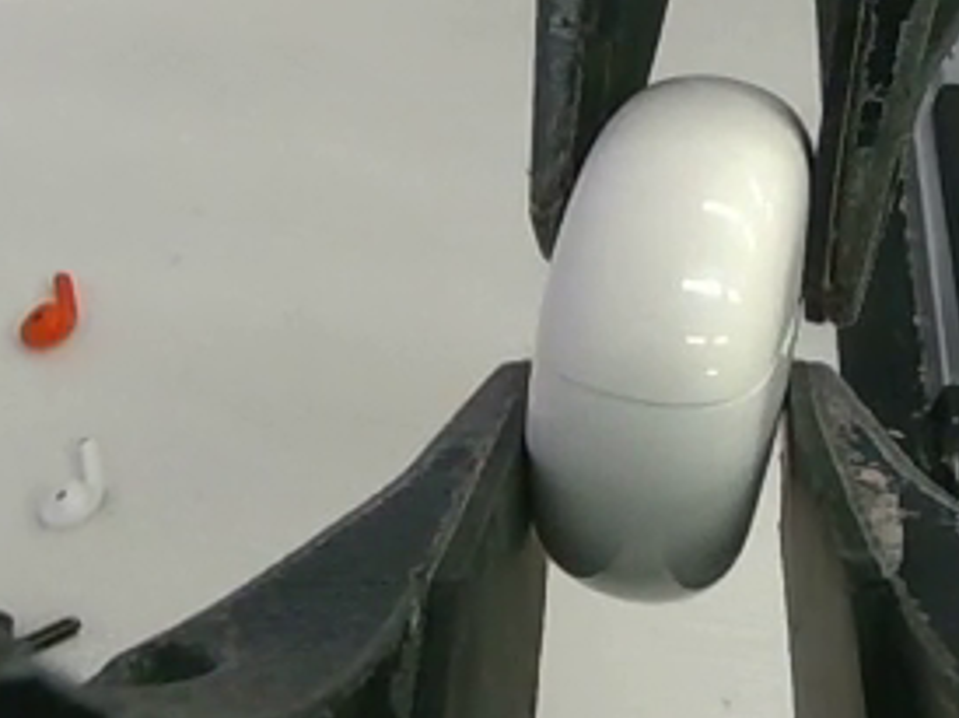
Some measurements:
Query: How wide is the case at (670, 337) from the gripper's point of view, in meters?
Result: Somewhere near 0.021 meters.
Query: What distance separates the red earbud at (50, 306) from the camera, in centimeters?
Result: Looks like 47.0 centimeters.
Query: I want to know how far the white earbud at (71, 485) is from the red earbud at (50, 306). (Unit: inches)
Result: About 2.8 inches, straight-line.
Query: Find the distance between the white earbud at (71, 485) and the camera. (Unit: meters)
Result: I'd estimate 0.431 meters.
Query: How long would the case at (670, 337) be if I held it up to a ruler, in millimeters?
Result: It's 46 millimeters long.
